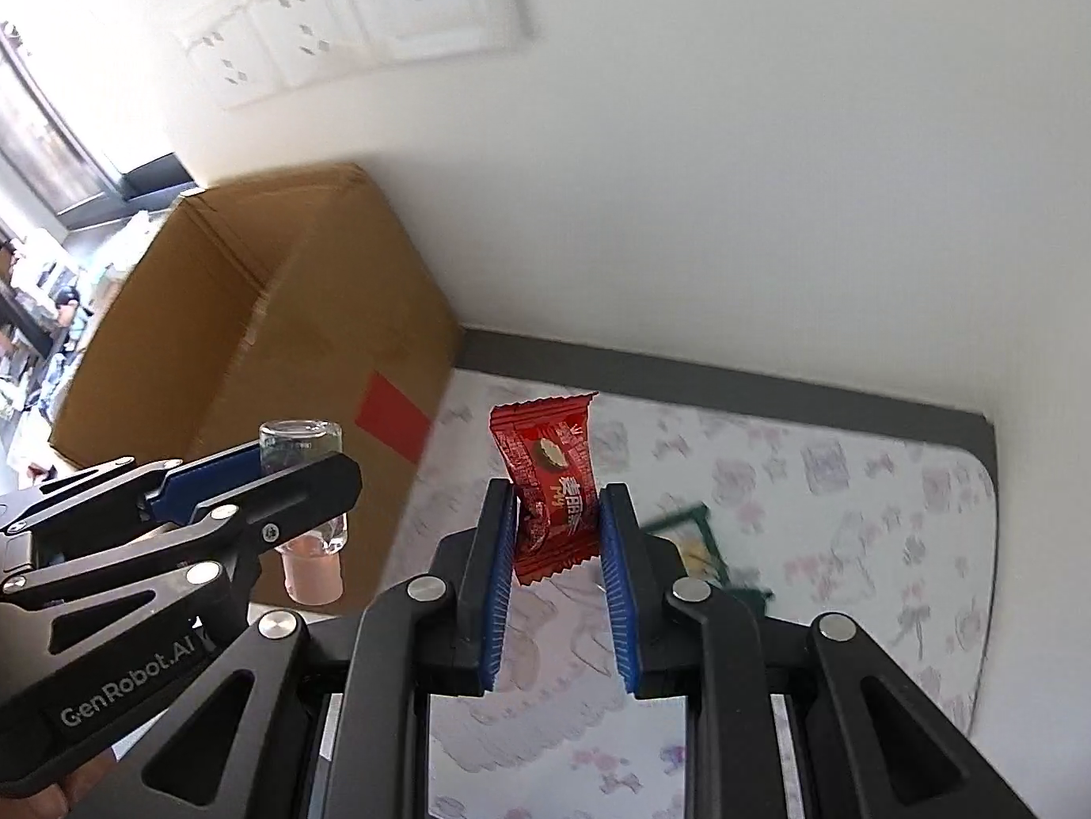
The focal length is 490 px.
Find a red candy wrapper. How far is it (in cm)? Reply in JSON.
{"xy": [542, 437], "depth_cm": 11.6}
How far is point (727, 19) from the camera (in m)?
0.150
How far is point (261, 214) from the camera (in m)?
0.373
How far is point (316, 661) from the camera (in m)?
0.061
